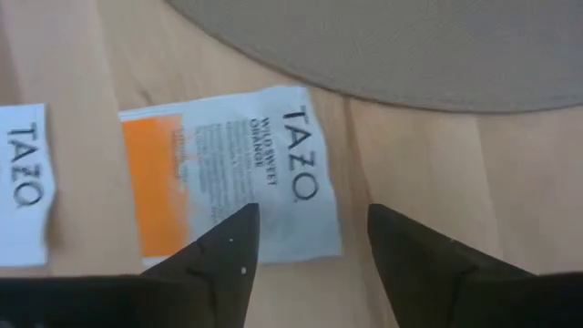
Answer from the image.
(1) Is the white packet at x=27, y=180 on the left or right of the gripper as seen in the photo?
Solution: left
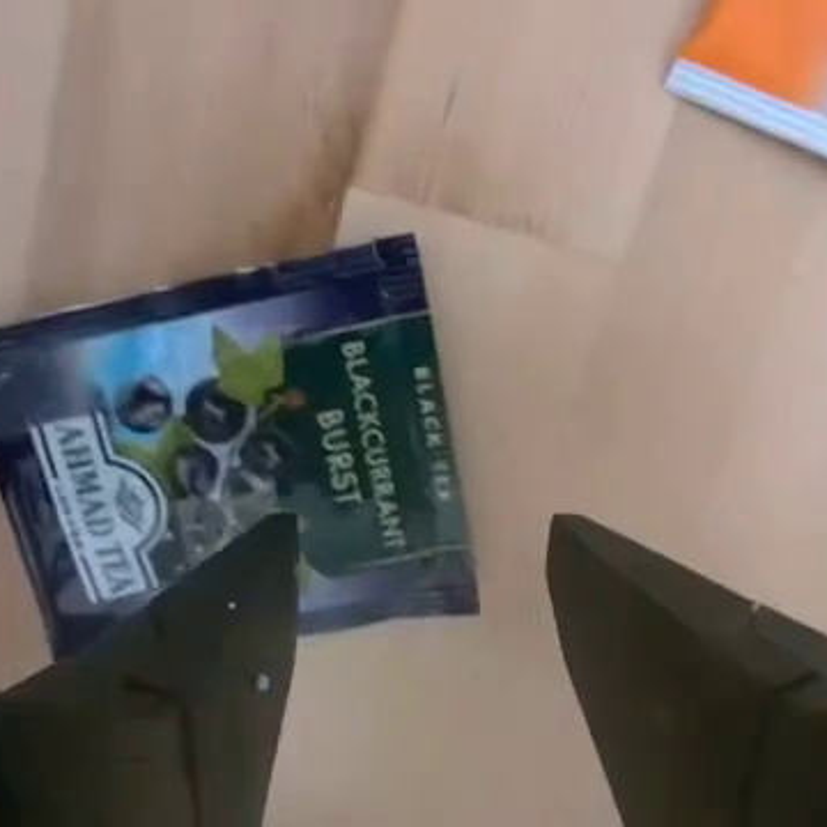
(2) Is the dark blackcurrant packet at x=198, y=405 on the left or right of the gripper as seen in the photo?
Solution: left
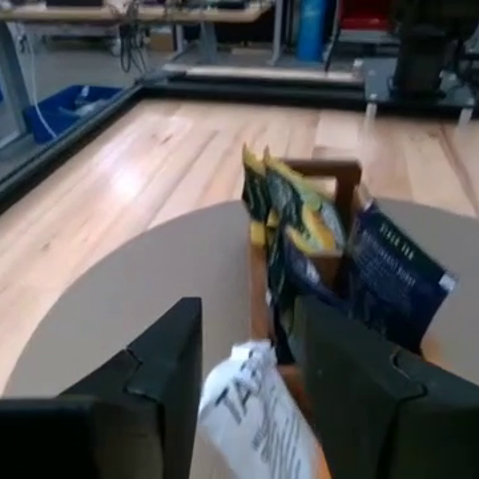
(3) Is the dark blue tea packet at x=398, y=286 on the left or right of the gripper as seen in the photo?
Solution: right
